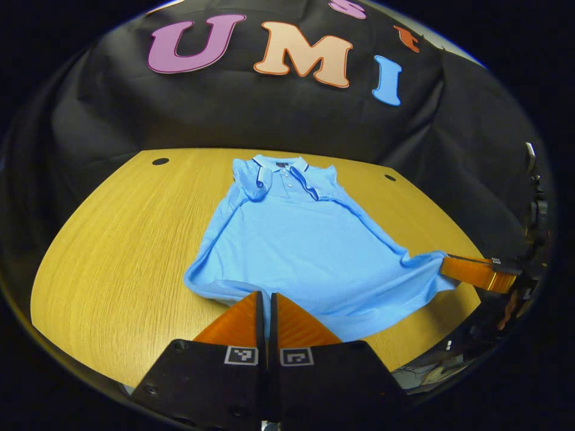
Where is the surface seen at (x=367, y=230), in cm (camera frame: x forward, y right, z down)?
(35.8, 16.0, 3.3)

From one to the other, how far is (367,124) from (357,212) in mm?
488

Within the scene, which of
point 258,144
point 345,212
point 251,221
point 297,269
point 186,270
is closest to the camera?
point 186,270

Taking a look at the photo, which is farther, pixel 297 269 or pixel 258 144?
pixel 258 144

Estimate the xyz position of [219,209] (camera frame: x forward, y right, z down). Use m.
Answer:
(0.318, -0.118, -0.013)

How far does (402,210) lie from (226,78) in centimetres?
67.0

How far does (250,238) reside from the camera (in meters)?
0.290

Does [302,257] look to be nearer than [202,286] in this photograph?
No

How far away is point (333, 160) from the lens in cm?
66.7

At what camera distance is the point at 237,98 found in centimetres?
47.4

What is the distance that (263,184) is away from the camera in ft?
1.311

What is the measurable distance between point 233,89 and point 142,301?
0.631m

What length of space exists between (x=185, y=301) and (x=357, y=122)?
0.775 m

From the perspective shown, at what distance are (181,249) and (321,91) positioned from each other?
0.647 meters

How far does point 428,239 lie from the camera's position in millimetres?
375

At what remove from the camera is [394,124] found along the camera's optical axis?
63.5 centimetres

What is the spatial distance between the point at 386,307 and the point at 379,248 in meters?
0.141

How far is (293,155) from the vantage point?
642 mm

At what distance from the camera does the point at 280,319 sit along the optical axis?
0.338ft

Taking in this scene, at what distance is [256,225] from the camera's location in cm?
31.5

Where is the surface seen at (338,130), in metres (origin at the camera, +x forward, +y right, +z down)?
(0.623, 0.195, -0.355)

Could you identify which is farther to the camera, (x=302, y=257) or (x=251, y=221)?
(x=251, y=221)

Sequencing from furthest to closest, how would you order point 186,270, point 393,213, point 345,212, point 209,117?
point 209,117 > point 393,213 > point 345,212 > point 186,270
